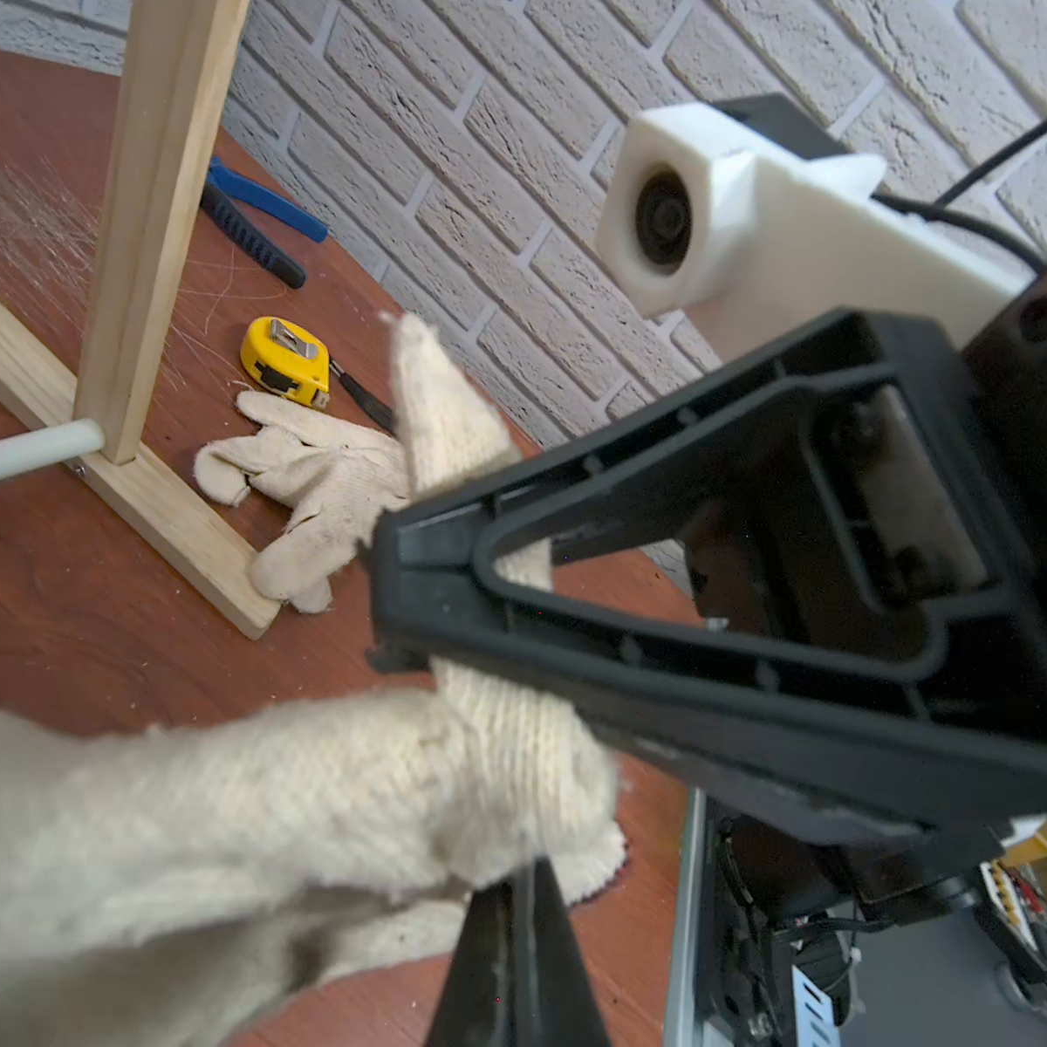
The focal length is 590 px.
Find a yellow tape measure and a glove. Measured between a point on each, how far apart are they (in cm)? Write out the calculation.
Yellow tape measure: pixel (283, 358), depth: about 38.1 cm
Glove: pixel (331, 467), depth: about 33.9 cm
Offset across the image: about 8.4 cm
Depth offset = 38.1 - 33.9 = 4.2 cm
Total distance = sqrt(offset across the image^2 + depth offset^2) = sqrt(8.4^2 + 4.2^2) = 9.4 cm
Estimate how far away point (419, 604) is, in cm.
7.1
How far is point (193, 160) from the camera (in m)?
0.192
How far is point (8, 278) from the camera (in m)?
0.310
